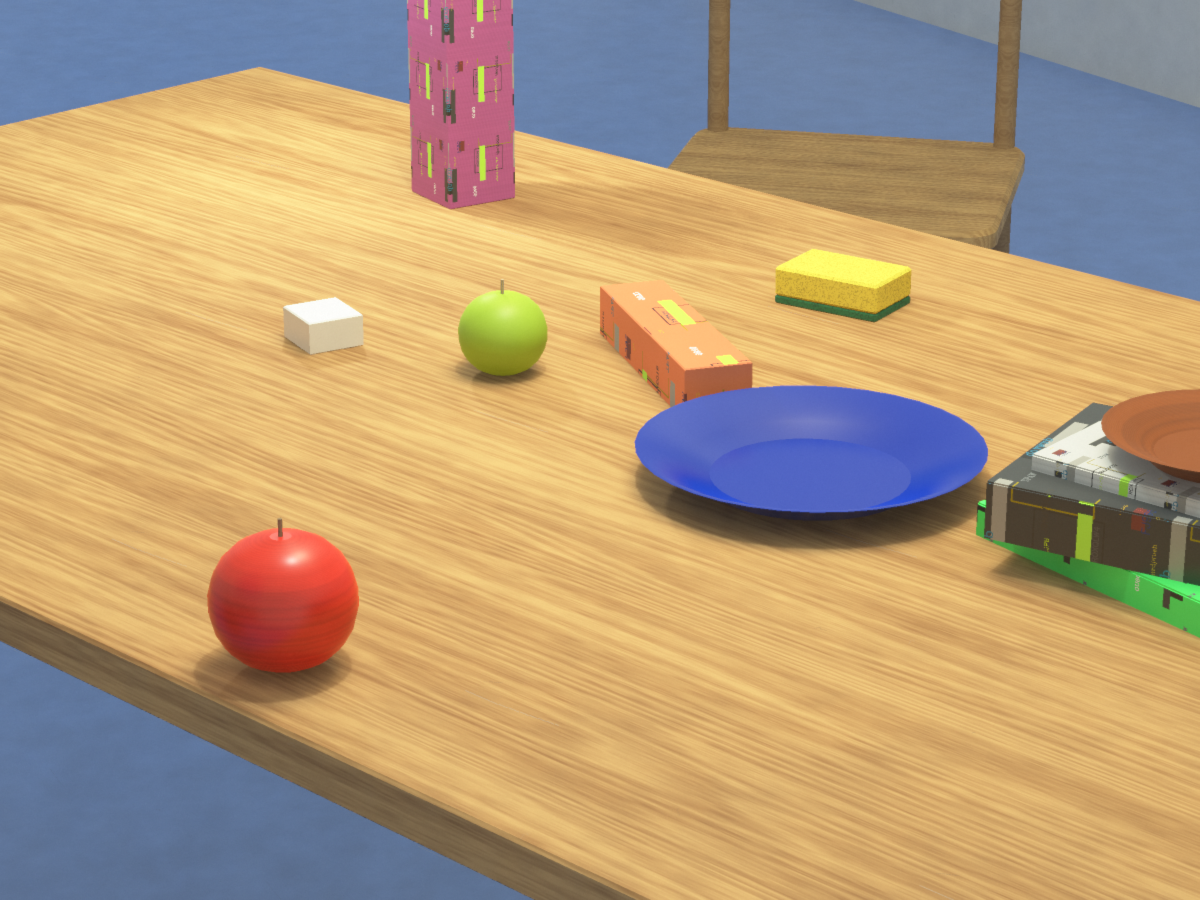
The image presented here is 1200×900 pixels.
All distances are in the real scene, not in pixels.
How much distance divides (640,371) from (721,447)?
16.0 cm

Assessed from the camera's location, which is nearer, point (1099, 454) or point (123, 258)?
point (1099, 454)

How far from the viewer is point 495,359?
1.996 m

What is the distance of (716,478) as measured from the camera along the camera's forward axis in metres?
1.832

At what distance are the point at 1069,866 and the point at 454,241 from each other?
3.474 ft

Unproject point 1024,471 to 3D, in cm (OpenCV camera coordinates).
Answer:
(24.7, 1.3, 170.0)

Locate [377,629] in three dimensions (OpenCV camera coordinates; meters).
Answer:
(-0.124, 0.100, 1.631)

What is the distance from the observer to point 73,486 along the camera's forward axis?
1832 millimetres

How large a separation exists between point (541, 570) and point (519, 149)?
3.047 feet

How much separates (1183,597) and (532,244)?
0.820 meters

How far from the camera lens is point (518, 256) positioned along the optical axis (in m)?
2.280

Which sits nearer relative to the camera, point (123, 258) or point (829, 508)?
point (829, 508)

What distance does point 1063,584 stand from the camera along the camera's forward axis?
1688 mm

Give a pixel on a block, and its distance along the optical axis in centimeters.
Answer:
[323, 326], 206.0 centimeters

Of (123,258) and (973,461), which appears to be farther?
(123,258)

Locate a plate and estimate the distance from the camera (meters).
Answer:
(811,450), 1.877 meters

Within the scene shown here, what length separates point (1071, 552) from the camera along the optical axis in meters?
1.671

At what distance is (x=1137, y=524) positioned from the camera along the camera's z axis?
1.642 m

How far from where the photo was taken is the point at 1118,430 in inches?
66.70
